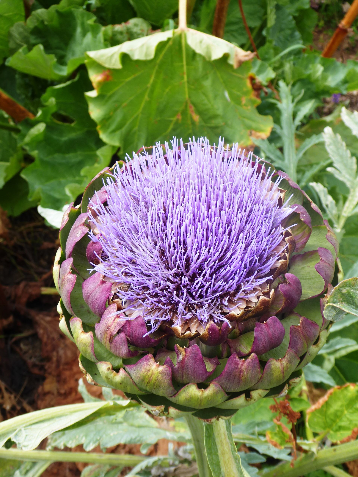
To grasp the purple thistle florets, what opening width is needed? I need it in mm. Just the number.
103
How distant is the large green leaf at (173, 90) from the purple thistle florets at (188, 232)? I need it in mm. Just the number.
222
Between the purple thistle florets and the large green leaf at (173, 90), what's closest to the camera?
purple thistle florets
